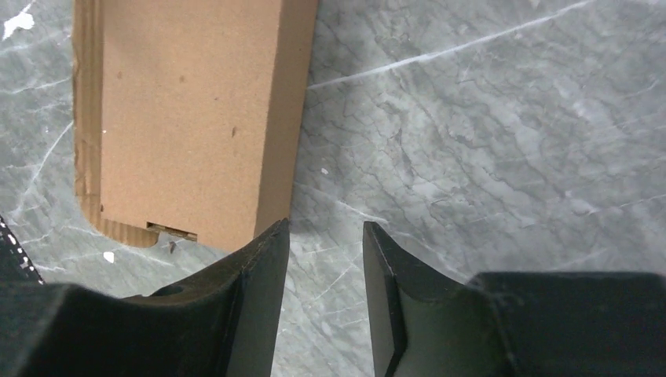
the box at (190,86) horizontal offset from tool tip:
Left: 63 mm
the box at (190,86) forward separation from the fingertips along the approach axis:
54 mm
